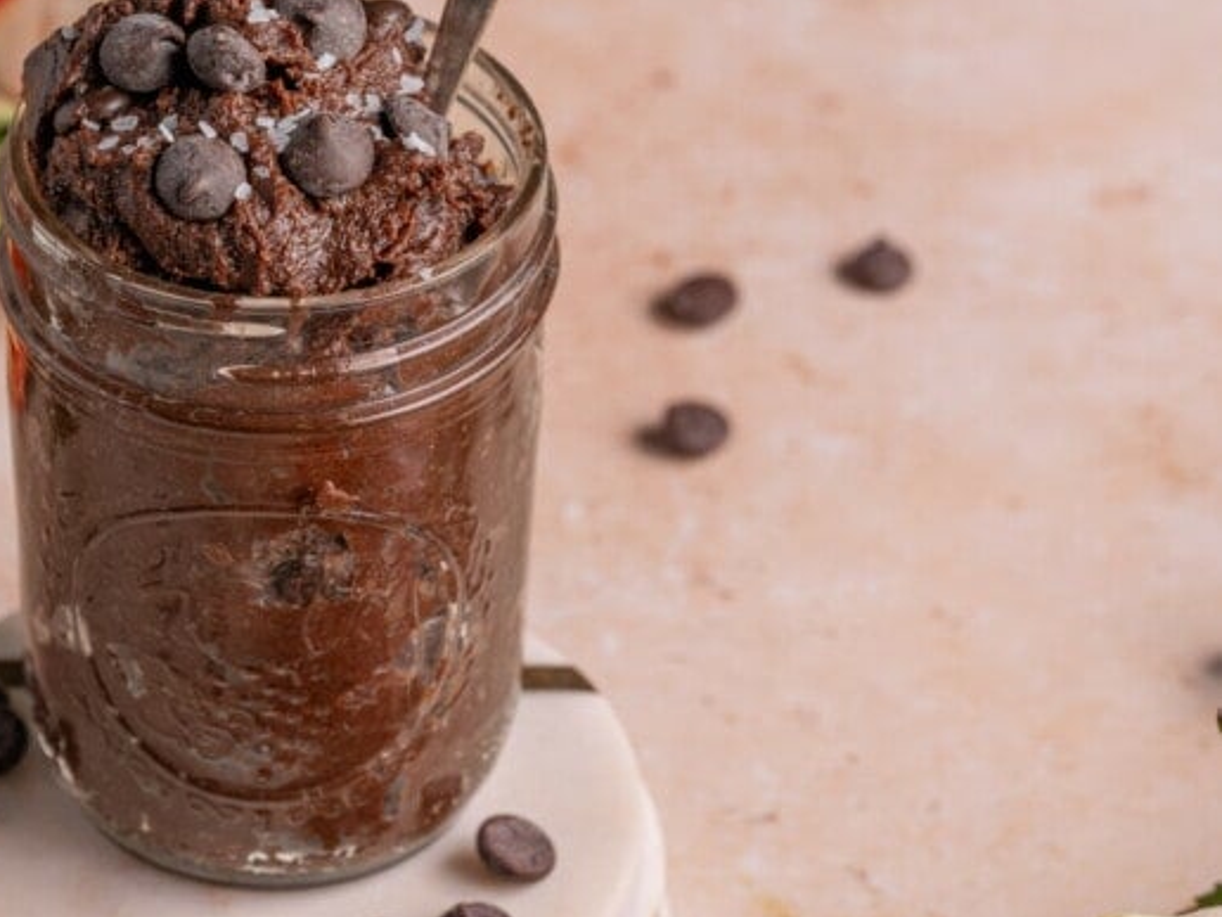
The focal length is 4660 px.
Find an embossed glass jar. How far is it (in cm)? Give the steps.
Location: (275, 534)
Edge pixels: (219, 875), (481, 58)
Apparent span = √((481 - 219)² + (875 - 58)²) = 858 px
Real span ≈ 10.6 cm
Depth = focal length × real span / apparent span = 4660 × 10.6 / 858 = 57.6 cm
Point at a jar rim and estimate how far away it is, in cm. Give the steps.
Location: (280, 306)
Edge pixels: (48, 245), (545, 174)
Apparent span = √((545 - 48)² + (245 - 174)²) = 502 px
Real span ≈ 6.1 cm
Depth = focal length × real span / apparent span = 4660 × 6.1 / 502 = 56.6 cm
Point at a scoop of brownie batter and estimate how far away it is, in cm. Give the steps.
Location: (254, 126)
Edge pixels: (27, 60), (505, 202)
Apparent span = √((505 - 27)² + (202 - 60)²) = 499 px
Real span ≈ 6.0 cm
Depth = focal length × real span / apparent span = 4660 × 6.0 / 499 = 56.0 cm
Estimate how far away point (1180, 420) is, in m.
0.728
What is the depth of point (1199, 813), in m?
0.654
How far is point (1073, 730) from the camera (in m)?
0.669
